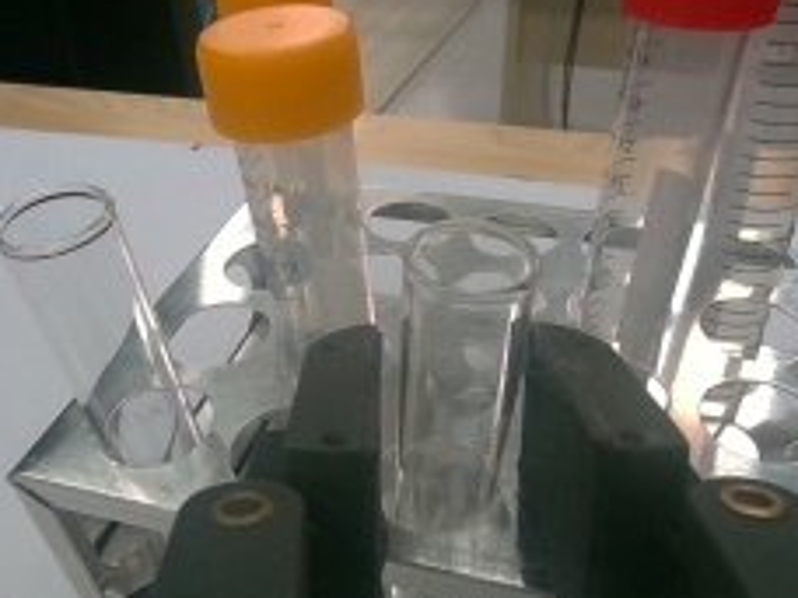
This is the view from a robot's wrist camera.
Does moving the small tube at 57,232 rightward, as the camera sees it, eat into the gap between it and the orange-capped tube at 278,54?
Yes.
In standard image pixel coordinates, would the check x(the orange-capped tube at 278,54) < x(the small tube at 57,232) pass?
No.
